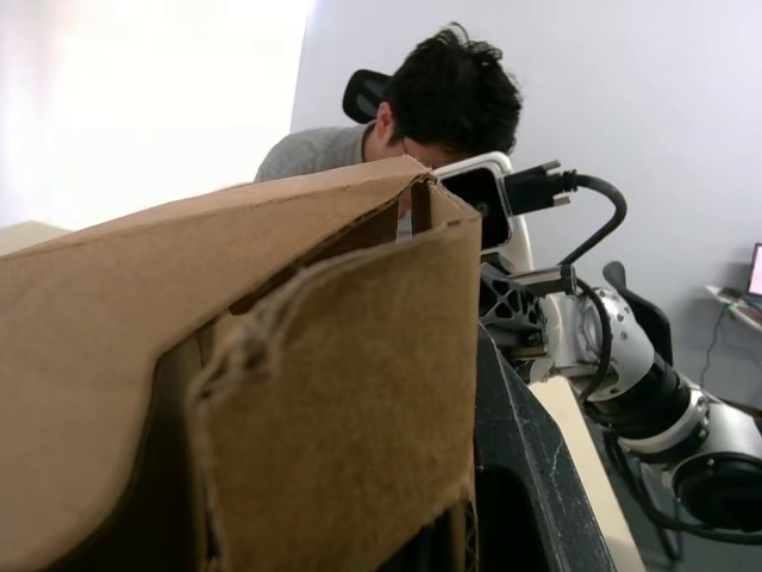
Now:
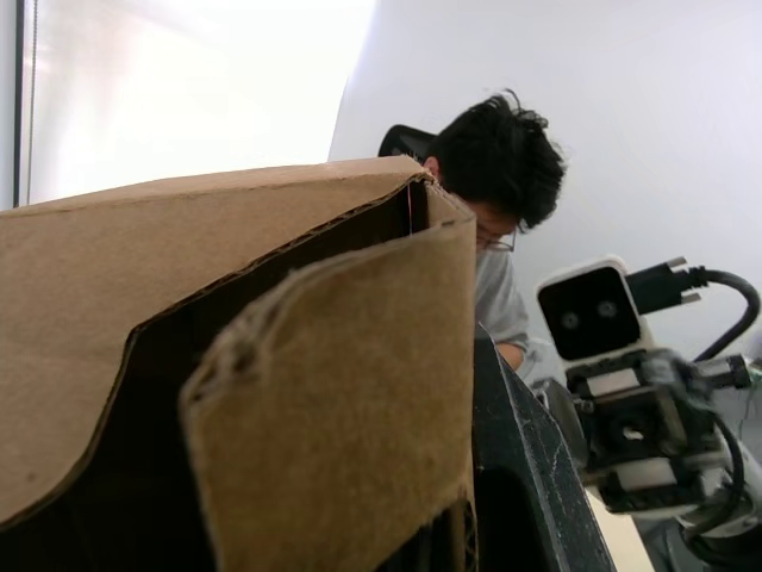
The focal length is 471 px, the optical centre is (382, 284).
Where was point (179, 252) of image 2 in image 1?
moved
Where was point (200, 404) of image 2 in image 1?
on the gripper
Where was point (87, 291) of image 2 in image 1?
moved
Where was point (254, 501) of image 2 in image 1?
on the gripper
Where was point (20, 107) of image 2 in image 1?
out of view
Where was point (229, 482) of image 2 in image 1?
on the gripper
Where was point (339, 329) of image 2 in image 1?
on the gripper
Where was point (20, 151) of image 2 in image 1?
out of view
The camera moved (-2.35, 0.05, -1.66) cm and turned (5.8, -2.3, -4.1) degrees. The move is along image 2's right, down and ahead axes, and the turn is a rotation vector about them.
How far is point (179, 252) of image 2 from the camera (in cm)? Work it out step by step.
Same point in image 1: it moved, so can't triangulate
Estimated depth ≈ 5.3 cm
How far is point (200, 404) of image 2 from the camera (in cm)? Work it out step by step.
Same point in image 1: it moves with the camera, so can't triangulate
Estimated depth ≈ 4.6 cm
